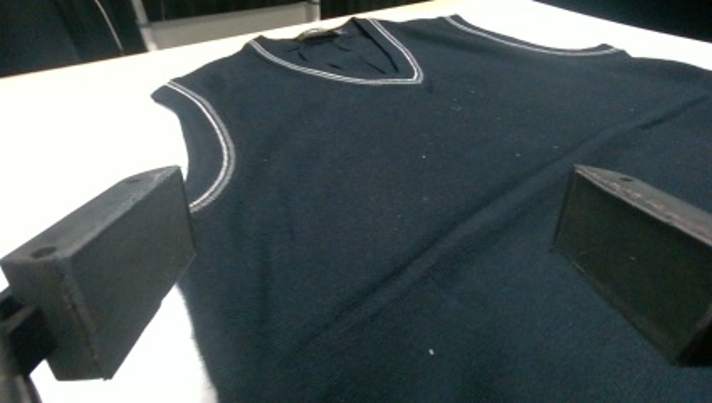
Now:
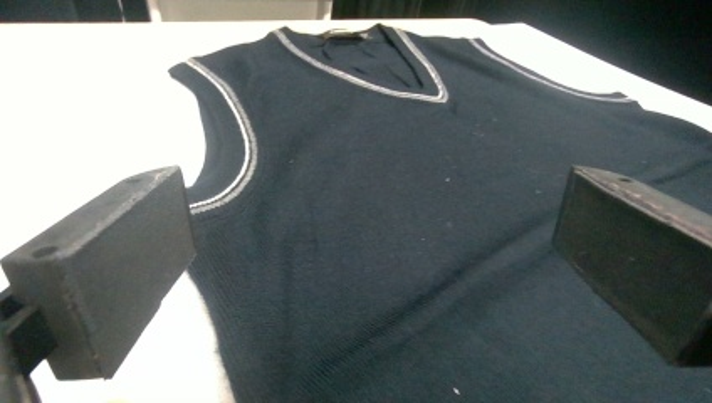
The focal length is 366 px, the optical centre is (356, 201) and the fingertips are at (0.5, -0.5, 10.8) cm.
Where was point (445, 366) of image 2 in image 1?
[420, 330]
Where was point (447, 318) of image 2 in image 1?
[420, 284]
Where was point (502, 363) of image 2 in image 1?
[478, 321]
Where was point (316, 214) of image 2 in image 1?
[292, 205]
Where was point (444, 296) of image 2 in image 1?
[416, 264]
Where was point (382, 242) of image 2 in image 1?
[357, 224]
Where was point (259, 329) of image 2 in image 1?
[234, 315]
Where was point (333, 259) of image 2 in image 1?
[309, 245]
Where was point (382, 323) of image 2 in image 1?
[357, 298]
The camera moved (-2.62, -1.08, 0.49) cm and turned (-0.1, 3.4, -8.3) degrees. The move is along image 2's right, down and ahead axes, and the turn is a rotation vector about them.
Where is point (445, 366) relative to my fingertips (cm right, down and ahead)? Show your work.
In image 1: (420, 330)
Lens distortion: small
Without the rotation = (420, 330) rotated by (0.1, -3.4, 8.3) degrees = (379, 335)
Disparity in x = 379 - 445 = -66 px
Pixels from centre = 379 - 356 = 23 px
Depth = (focal length · move right - pixels from centre · move ahead) / disparity = (366 · (-2.62) - 23 · 0.49) / (-66) = (-958.92 - 11.27) / (-66) = -970.19 / (-66) = 14.7 cm
Right of the camera = (x - centre x) · depth / focal length = (445 - 356) · 14.7 / 366 = 3.6 cm
Down from the camera = (y - centre y) · depth / focal length = (366 - 201) · 14.7 / 366 = 6.6 cm
Offset = (right, down, depth) - fingertips = (3.6, 6.6, 14.7) - (0.5, -0.5, 10.8) = (3.1, 7.1, 3.9) cm
Between the fingers? no
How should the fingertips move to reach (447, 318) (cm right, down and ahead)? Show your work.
In image 1: (420, 284)
Lens distortion: small
Without the rotation = (420, 284) rotated by (0.1, -3.4, 8.3) degrees = (385, 289)
Disparity in x = 385 - 447 = -62 px
Pixels from centre = 385 - 356 = 29 px
Depth = (focal length · move right - pixels from centre · move ahead) / disparity = (366 · (-2.62) - 29 · 0.49) / (-62) = (-958.92 - 14.21) / (-62) = -973.13 / (-62) = 15.7 cm
Right of the camera = (x - centre x) · depth / focal length = (447 - 356) · 15.7 / 366 = 3.9 cm
Down from the camera = (y - centre y) · depth / focal length = (318 - 201) · 15.7 / 366 = 5.0 cm
Offset = (right, down, depth) - fingertips = (3.9, 5.0, 15.7) - (0.5, -0.5, 10.8) = (3.4, 5.5, 4.9) cm
Between the fingers? no
